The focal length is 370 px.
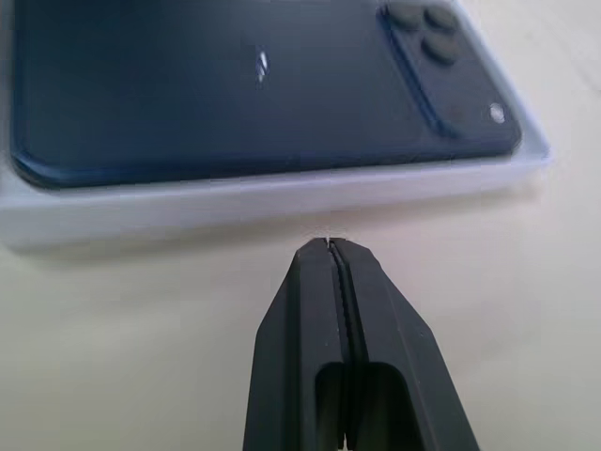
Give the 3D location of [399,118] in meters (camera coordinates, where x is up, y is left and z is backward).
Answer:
(0.038, -0.037, -0.132)

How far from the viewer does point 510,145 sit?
0.143 m

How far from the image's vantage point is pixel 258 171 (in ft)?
0.344

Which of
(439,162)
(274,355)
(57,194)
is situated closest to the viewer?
(274,355)

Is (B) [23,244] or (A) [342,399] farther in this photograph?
(B) [23,244]

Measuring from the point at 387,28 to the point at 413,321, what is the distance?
134 mm

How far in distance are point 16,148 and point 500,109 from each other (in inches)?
6.54

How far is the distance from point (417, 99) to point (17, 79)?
0.128 meters

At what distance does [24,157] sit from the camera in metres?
0.088

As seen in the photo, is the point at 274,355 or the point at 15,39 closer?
the point at 274,355

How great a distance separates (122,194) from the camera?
0.095m

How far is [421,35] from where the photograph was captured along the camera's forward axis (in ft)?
0.517

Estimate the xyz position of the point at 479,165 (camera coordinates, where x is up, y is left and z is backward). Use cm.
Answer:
(2.2, -7.0, -14.0)

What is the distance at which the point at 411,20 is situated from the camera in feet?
0.516

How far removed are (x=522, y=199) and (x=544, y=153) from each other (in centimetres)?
2.2

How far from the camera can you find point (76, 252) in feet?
0.344

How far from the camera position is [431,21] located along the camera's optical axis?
0.532 ft

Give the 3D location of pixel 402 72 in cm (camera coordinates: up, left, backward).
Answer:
(6.0, -4.2, -14.5)

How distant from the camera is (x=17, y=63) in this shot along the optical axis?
9.9 centimetres

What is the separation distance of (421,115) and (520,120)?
54 mm

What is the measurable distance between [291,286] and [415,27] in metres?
0.138

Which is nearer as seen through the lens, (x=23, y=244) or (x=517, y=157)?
(x=23, y=244)

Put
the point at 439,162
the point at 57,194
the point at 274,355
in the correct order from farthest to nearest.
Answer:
the point at 439,162 → the point at 57,194 → the point at 274,355
